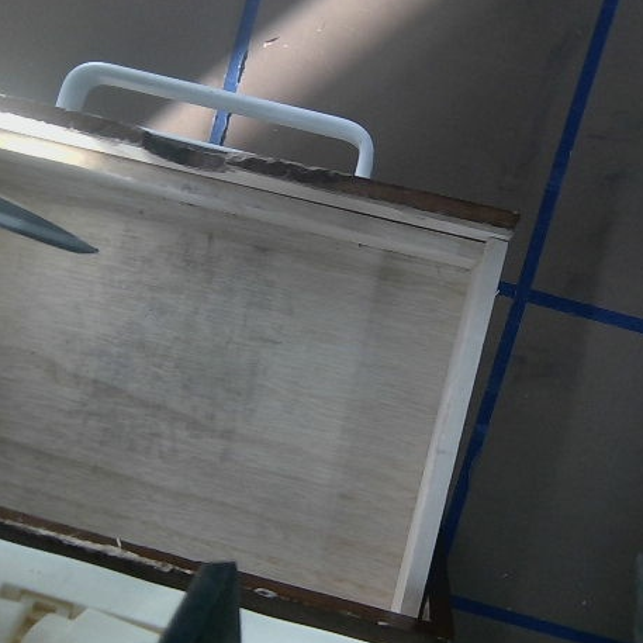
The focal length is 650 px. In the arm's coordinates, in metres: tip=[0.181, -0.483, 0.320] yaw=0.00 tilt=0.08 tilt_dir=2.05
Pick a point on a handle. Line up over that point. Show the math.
Handle: pixel (92, 75)
Spot straight below the gripper: (423, 427)
Gap right in the picture ≈ -0.164 m
Gap up in the picture ≈ 0.188 m
Picture right, in the arm's axes = (cos(yaw), sin(yaw)) = (cos(0.00), sin(0.00)) = (1.000, 0.000)
Picture up, in the arm's axes = (-sin(yaw), cos(yaw)) = (0.000, 1.000)
Move = gap right * picture right + gap up * picture up = -0.164 * (1.000, 0.000) + 0.188 * (0.000, 1.000) = (-0.164, 0.188) m
Target = tip + move = (0.181, -0.483) + (-0.164, 0.188) = (0.017, -0.295) m
Distance to move = sqrt((-0.164)^2 + 0.188^2) = 0.249 m
Lined up to begin with (within 0.02 m)? 0.249 >= 0.02, so no
